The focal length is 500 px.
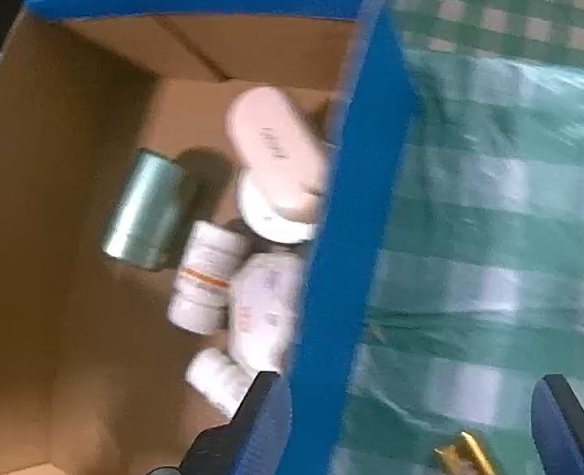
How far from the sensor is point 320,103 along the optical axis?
11.40 inches

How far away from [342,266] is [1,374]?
253 mm

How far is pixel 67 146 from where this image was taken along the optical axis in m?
0.318

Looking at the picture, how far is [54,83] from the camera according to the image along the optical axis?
29.4 cm

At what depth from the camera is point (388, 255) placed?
0.854 ft

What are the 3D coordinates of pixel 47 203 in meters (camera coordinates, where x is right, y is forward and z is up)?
(-0.168, 0.313, 0.024)

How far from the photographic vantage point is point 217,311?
269 millimetres

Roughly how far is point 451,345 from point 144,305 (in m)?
0.191

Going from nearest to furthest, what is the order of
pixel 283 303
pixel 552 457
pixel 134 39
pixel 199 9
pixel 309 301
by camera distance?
pixel 552 457, pixel 309 301, pixel 199 9, pixel 283 303, pixel 134 39

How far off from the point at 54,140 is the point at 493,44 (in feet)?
1.768

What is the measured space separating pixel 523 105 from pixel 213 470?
241 millimetres

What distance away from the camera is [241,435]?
0.302 feet

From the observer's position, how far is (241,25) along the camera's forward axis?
22.9 centimetres

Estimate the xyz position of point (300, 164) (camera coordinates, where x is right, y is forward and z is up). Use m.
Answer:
(0.003, 0.226, 0.033)

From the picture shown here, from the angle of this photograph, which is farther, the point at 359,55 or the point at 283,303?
the point at 283,303

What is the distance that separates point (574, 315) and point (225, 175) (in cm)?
21.5

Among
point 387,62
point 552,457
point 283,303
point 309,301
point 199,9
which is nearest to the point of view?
point 552,457

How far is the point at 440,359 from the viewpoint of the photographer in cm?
24.3

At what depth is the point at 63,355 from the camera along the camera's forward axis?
337 millimetres

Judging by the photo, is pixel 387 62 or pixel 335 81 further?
pixel 335 81

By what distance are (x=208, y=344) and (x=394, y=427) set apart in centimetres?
11.8

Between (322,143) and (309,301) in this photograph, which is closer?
(309,301)

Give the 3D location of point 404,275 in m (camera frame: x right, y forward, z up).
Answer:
(0.058, 0.256, -0.020)
